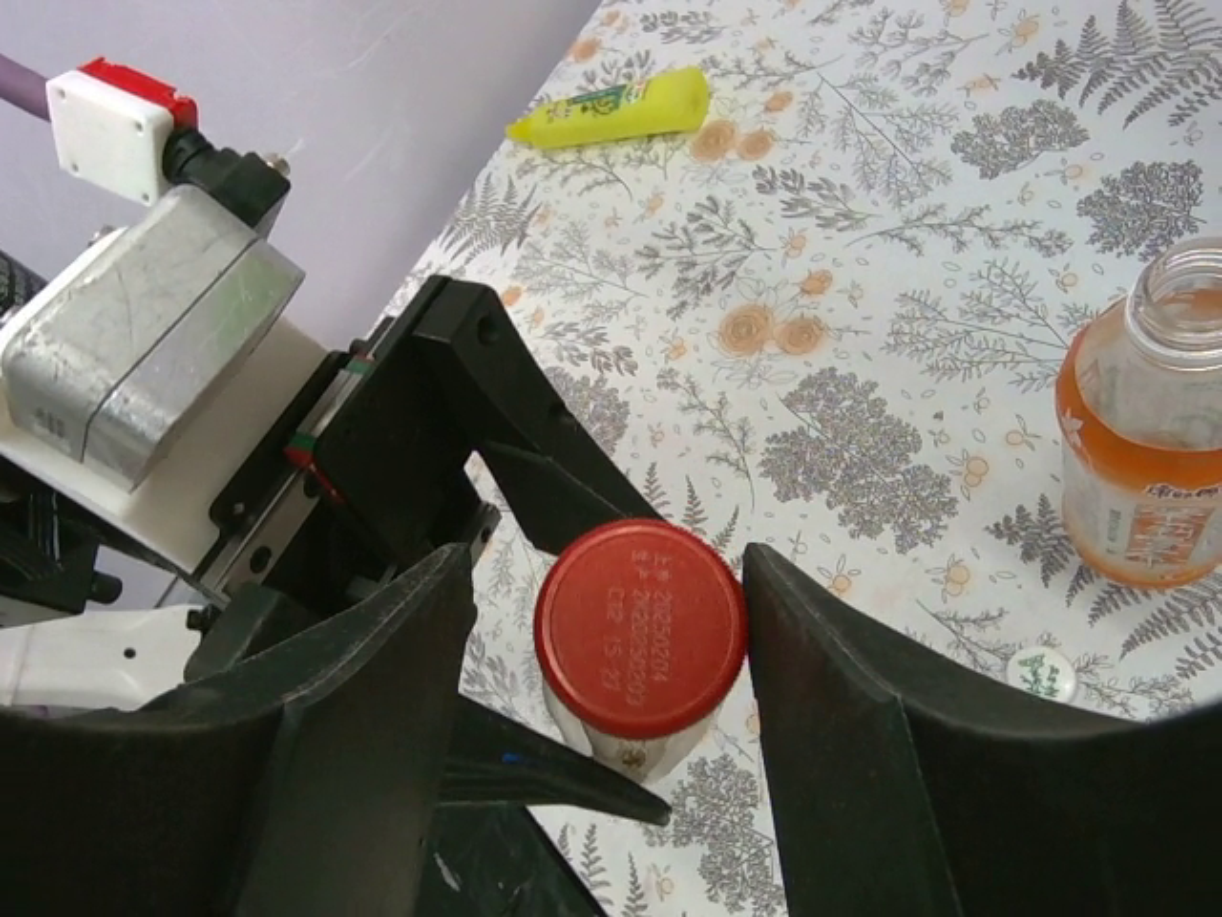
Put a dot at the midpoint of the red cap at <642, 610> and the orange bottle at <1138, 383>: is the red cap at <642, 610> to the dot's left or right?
left
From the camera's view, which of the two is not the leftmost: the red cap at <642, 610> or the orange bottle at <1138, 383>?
the orange bottle
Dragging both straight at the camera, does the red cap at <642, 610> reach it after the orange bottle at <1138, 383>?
no
